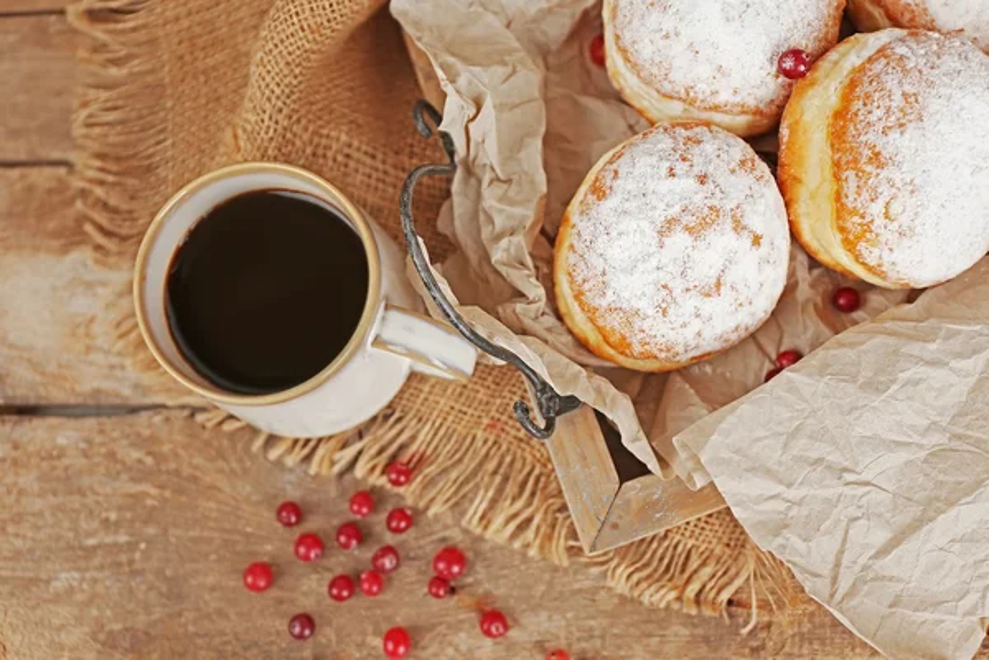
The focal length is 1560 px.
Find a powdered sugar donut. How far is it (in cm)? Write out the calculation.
Position in the image: (673, 248)
Endpoints: (597, 353), (745, 146)
Span in the image = √((745 - 597)² + (353 - 146)²) = 254 px
Actual span ≈ 8.5 cm
Distance from the camera = focal length × actual span / span in the image = 1560 × 8.5 / 254 = 52.2 cm
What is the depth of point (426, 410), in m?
0.596
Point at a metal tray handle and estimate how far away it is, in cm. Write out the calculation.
Position in the image: (452, 315)
Endpoints: (412, 111), (544, 438)
Span in the image = √((544 - 412)² + (438 - 111)²) = 353 px
Actual span ≈ 12.0 cm
Distance from the camera = focal length × actual span / span in the image = 1560 × 12.0 / 353 = 53.0 cm
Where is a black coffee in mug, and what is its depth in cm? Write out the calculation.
Position in the image: (266, 291)
Endpoints: (195, 368), (337, 212)
Span in the image = √((337 - 195)² + (368 - 212)²) = 211 px
Actual span ≈ 7.5 cm
Distance from the camera = focal length × actual span / span in the image = 1560 × 7.5 / 211 = 55.5 cm
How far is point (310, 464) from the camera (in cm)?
59.9
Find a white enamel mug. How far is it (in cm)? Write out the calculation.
Position in the image: (368, 345)
Endpoints: (147, 233), (464, 378)
Span in the image = √((464 - 147)² + (378 - 233)²) = 349 px
Actual span ≈ 11.8 cm
Distance from the camera = focal length × actual span / span in the image = 1560 × 11.8 / 349 = 52.7 cm
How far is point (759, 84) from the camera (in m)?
0.538
